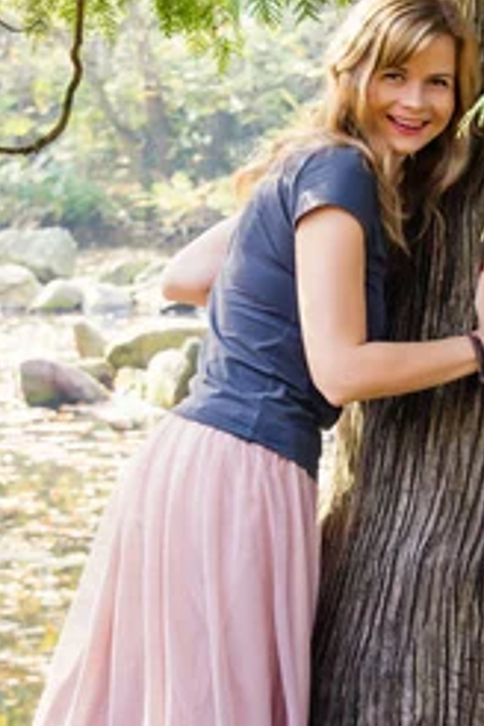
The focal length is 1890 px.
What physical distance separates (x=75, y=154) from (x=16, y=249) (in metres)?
3.74

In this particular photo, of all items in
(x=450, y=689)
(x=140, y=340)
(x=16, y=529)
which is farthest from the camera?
(x=140, y=340)

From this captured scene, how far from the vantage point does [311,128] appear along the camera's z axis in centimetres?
325

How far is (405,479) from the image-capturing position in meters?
3.28

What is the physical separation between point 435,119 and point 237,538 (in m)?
0.78

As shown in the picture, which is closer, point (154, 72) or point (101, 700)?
point (101, 700)

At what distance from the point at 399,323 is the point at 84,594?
74cm

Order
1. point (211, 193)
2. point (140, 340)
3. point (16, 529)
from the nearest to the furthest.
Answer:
1. point (16, 529)
2. point (140, 340)
3. point (211, 193)

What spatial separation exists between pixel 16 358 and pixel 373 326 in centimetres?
1273

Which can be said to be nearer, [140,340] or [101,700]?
[101,700]

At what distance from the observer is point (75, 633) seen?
3.37 meters

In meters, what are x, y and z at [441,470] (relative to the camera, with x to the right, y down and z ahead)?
(0.34, 0.18, 3.23)

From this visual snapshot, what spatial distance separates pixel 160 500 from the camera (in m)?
3.23

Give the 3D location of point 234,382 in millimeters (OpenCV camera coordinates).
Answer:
(-13, 33, 3264)

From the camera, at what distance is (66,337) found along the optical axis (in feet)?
55.0

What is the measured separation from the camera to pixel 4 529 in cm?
1020

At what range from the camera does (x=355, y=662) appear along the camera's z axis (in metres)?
3.26

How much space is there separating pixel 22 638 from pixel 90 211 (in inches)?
602

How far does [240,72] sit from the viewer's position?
2328cm

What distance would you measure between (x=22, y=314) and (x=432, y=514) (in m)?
15.5

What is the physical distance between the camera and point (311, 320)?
3.08 meters

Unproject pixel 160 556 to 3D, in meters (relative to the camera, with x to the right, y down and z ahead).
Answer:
(-0.14, 0.33, 3.22)
